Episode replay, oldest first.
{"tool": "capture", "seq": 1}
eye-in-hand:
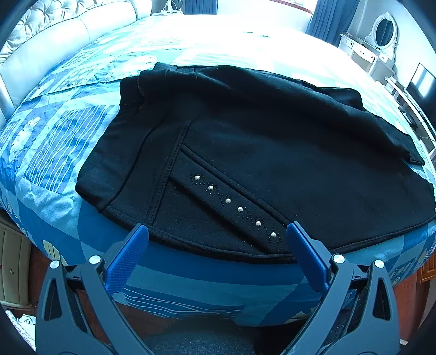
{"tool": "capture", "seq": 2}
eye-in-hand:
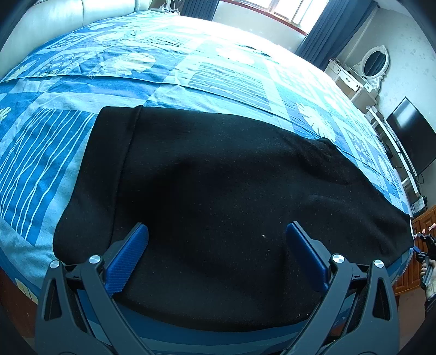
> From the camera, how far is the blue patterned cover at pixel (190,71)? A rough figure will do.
around 255 millimeters
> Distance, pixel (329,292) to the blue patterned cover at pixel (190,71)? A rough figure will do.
around 327 millimeters
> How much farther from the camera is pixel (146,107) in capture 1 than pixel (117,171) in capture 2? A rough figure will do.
76 millimeters
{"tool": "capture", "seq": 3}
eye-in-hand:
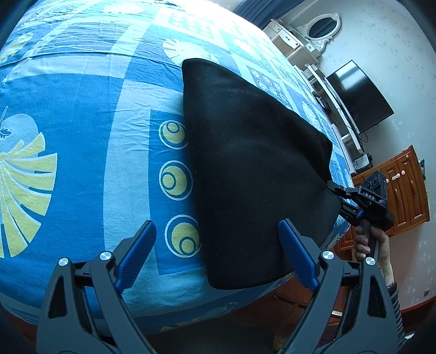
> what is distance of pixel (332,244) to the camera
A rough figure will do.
around 411 millimeters
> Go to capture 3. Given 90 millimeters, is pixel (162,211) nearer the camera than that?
no
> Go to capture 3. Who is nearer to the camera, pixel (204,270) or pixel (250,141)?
pixel (204,270)
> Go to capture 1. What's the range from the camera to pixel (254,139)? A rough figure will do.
around 165 millimeters
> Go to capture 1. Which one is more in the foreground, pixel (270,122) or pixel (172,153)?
pixel (172,153)
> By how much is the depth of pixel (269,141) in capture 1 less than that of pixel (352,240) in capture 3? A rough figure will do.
906 millimeters
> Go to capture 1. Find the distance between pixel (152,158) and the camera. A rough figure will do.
around 147 millimeters
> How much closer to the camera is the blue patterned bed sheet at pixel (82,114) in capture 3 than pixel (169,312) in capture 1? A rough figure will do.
42 millimeters
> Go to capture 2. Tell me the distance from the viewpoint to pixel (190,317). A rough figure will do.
around 74 millimeters
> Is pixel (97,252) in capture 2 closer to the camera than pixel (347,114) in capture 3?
yes
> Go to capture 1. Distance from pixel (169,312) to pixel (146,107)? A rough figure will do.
around 254 millimeters
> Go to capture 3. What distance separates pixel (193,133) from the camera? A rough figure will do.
around 149 millimeters
